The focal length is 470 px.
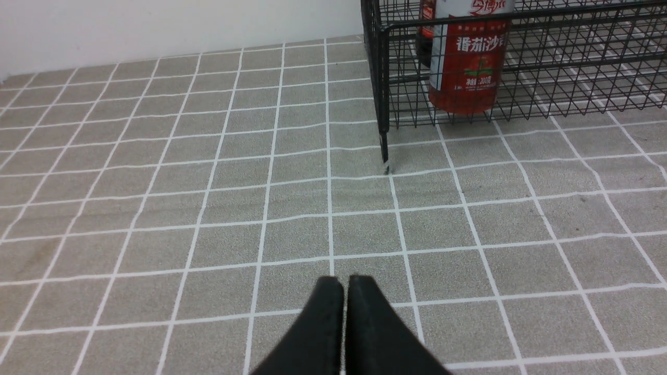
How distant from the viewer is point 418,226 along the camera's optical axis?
334 millimetres

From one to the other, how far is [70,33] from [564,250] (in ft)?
1.897

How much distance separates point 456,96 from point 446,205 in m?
0.104

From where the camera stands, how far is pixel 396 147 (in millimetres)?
407

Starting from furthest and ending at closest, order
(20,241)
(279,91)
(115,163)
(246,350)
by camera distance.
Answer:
(279,91)
(115,163)
(20,241)
(246,350)

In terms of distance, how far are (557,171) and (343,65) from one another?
269mm

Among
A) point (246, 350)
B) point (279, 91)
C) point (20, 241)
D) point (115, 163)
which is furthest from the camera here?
point (279, 91)

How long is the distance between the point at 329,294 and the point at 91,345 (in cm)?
23.7

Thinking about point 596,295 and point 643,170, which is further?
point 643,170

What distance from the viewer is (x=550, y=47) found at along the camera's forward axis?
516 millimetres

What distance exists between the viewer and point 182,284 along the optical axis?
310 millimetres

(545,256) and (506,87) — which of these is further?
(506,87)

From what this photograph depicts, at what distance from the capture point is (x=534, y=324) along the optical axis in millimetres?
269

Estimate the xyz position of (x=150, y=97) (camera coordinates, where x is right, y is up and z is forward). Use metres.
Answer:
(-0.199, 0.104, 0.510)

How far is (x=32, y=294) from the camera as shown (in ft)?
1.023

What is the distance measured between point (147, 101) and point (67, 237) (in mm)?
202

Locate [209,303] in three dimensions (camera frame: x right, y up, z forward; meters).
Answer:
(-0.079, -0.069, 0.296)

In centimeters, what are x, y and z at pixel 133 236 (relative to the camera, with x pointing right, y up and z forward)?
(-14.8, -3.1, 34.7)

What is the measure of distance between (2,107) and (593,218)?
23.30 inches

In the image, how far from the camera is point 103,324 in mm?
290

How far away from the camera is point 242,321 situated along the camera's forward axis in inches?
11.17

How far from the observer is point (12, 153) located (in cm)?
44.6

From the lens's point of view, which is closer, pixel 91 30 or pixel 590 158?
pixel 590 158
